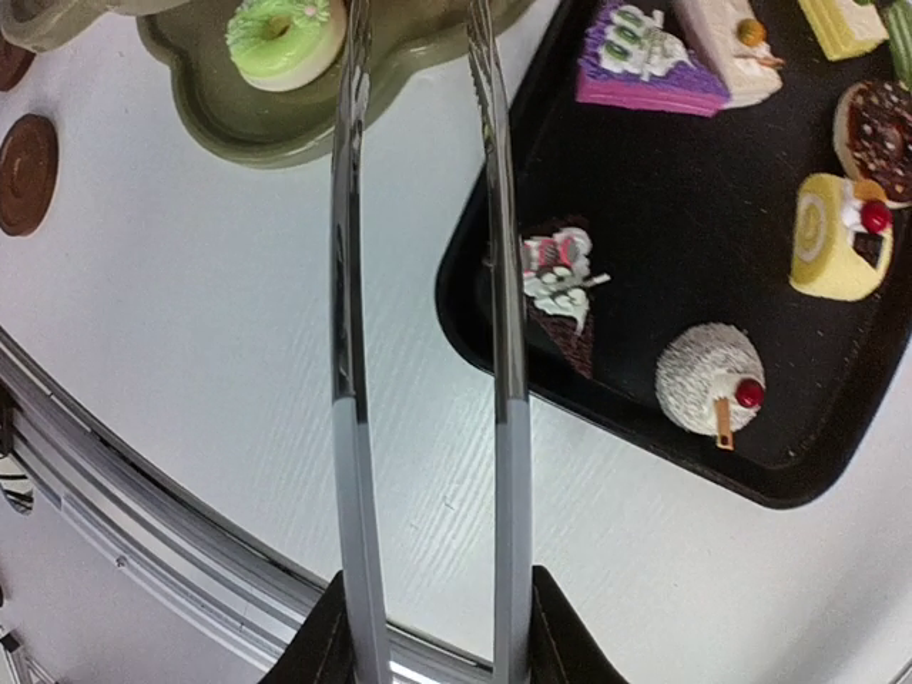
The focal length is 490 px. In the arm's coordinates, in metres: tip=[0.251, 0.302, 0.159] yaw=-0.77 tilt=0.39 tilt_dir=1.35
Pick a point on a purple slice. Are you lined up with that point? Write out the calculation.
Purple slice: at (649, 59)
Going straight down, the gripper lands at: (509, 403)
Gap right in the image: about 0.068 m
Gap up in the image: about 0.162 m
Image right, in the arm's axes = (cos(yaw), sin(yaw)) = (cos(-0.77), sin(-0.77)) = (0.718, -0.696)
Image up, in the arm's axes = (-sin(yaw), cos(yaw)) = (0.696, 0.718)
Move = gap right * image right + gap up * image up = 0.068 * (0.718, -0.696) + 0.162 * (0.696, 0.718) = (0.162, 0.069) m
Goal = tip + move = (0.251, 0.302) + (0.162, 0.069) = (0.413, 0.371) m
Length of the move = sqrt(0.162^2 + 0.069^2) = 0.176 m
Lined up (within 0.02 m)? 0.176 >= 0.02, so no
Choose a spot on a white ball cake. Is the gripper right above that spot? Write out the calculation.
White ball cake: at (711, 376)
Going straight down, the gripper lands at: (509, 403)
Gap right in the image: about 0.096 m
Gap up in the image: about 0.022 m
Image right, in the arm's axes = (cos(yaw), sin(yaw)) = (cos(-0.77), sin(-0.77)) = (0.718, -0.696)
Image up, in the arm's axes = (-sin(yaw), cos(yaw)) = (0.696, 0.718)
Move = gap right * image right + gap up * image up = 0.096 * (0.718, -0.696) + 0.022 * (0.696, 0.718) = (0.084, -0.051) m
Goal = tip + move = (0.251, 0.302) + (0.084, -0.051) = (0.335, 0.251) m
Length of the move = sqrt(0.084^2 + (-0.051)^2) = 0.098 m
Lined up (within 0.02 m)? 0.098 >= 0.02, so no
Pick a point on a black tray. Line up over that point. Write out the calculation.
Black tray: at (670, 214)
Going straight down, the gripper lands at: (509, 403)
Gap right in the image: about 0.082 m
Gap up in the image: about 0.098 m
Image right, in the arm's axes = (cos(yaw), sin(yaw)) = (cos(-0.77), sin(-0.77)) = (0.718, -0.696)
Image up, in the arm's axes = (-sin(yaw), cos(yaw)) = (0.696, 0.718)
Move = gap right * image right + gap up * image up = 0.082 * (0.718, -0.696) + 0.098 * (0.696, 0.718) = (0.127, 0.013) m
Goal = tip + move = (0.251, 0.302) + (0.127, 0.013) = (0.378, 0.315) m
Length of the move = sqrt(0.127^2 + 0.013^2) = 0.128 m
Lined up to begin with (within 0.02 m)? 0.128 >= 0.02, so no
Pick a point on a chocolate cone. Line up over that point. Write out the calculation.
Chocolate cone: at (563, 292)
Going straight down, the gripper lands at: (509, 403)
Gap right in the image: about 0.026 m
Gap up in the image: about 0.058 m
Image right, in the arm's axes = (cos(yaw), sin(yaw)) = (cos(-0.77), sin(-0.77)) = (0.718, -0.696)
Image up, in the arm's axes = (-sin(yaw), cos(yaw)) = (0.696, 0.718)
Move = gap right * image right + gap up * image up = 0.026 * (0.718, -0.696) + 0.058 * (0.696, 0.718) = (0.059, 0.024) m
Goal = tip + move = (0.251, 0.302) + (0.059, 0.024) = (0.310, 0.326) m
Length of the move = sqrt(0.059^2 + 0.024^2) = 0.064 m
Lined up to begin with (within 0.02 m)? 0.064 >= 0.02, so no
